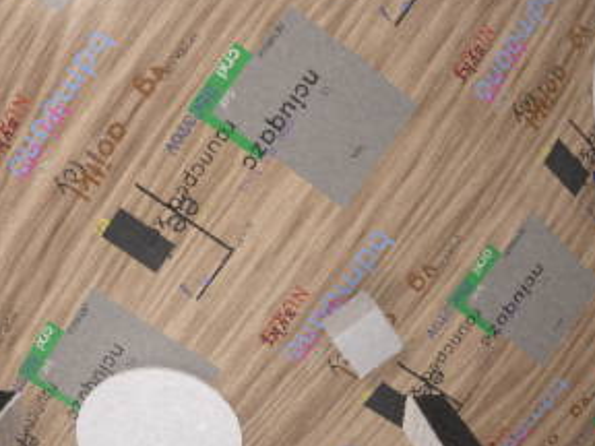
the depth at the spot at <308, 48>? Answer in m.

That's 0.252 metres.

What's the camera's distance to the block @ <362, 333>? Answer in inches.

Around 10.0 inches.

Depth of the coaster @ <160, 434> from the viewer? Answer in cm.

Looks like 27.6 centimetres.

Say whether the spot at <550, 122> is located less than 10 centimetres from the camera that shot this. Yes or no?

no

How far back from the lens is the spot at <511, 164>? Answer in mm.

About 281 millimetres.

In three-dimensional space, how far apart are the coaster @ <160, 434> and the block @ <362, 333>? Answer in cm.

My estimate is 13.3 centimetres.

